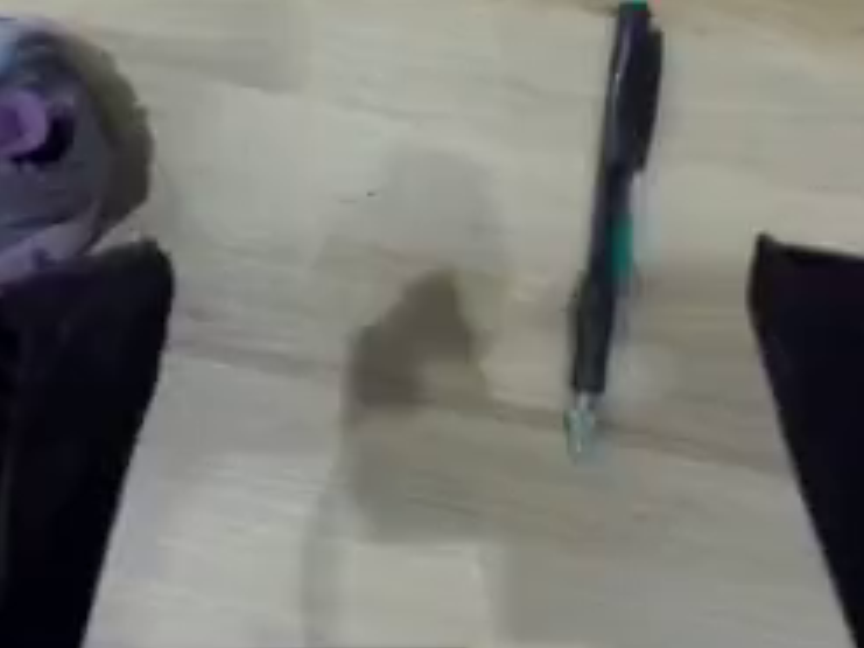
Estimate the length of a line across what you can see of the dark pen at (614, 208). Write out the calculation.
Physical size ≈ 14.8 cm
Edges: (578, 457), (645, 3)
Size in the image = √((645 − 578)² + (457 − 3)²) = 459 px
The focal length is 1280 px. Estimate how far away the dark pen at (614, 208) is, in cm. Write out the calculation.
Distance = focal length × physical size ÷ size in the image = 1280 × 14.8 ÷ 459 = 41.3 cm
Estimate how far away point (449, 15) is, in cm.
42.9
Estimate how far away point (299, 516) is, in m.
0.410
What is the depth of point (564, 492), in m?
0.408
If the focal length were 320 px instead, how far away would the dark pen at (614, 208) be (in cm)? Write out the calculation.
Distance = focal length × physical size ÷ size in the image = 320 × 14.8 ÷ 459 = 10.3 cm
